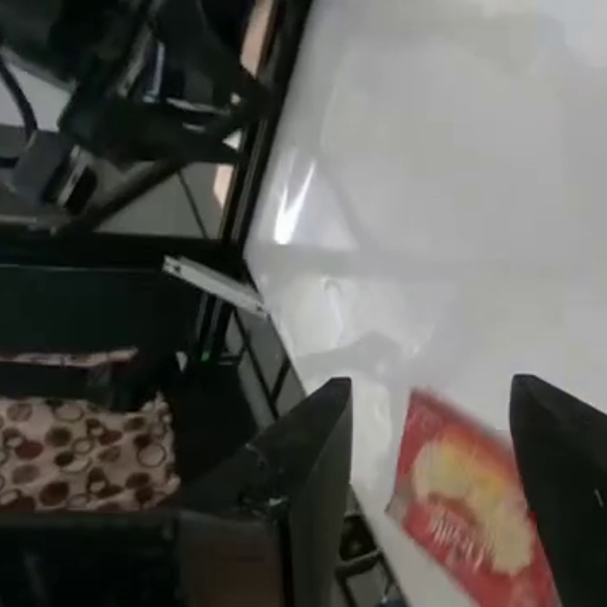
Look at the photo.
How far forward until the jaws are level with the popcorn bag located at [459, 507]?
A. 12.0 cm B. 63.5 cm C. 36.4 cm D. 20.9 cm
D. 20.9 cm
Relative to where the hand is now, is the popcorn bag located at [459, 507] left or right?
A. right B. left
A. right
